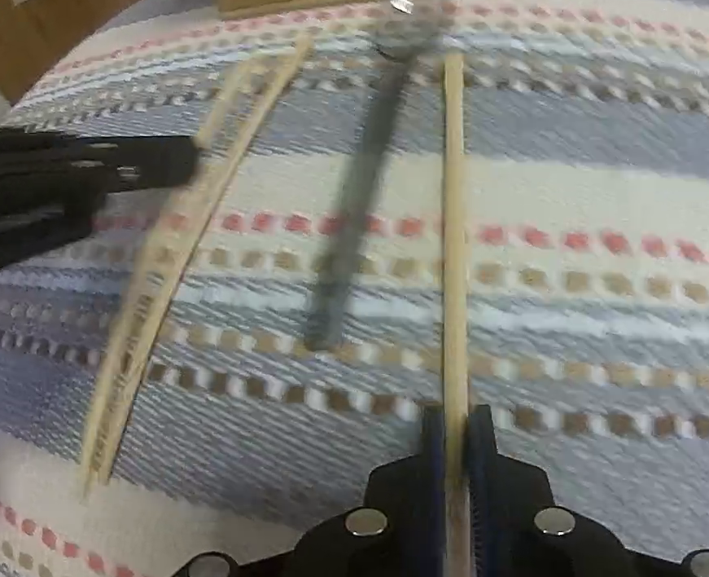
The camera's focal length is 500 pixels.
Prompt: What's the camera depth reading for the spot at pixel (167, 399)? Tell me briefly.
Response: Looks like 15.3 centimetres.

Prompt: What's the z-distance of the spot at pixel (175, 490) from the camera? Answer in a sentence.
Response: That's 13.9 centimetres.

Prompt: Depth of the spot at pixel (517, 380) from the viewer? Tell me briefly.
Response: Somewhere near 13.0 centimetres.

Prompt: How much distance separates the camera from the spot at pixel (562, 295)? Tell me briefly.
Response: Approximately 13.7 centimetres.

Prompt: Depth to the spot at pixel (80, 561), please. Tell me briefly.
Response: 13.6 centimetres from the camera.

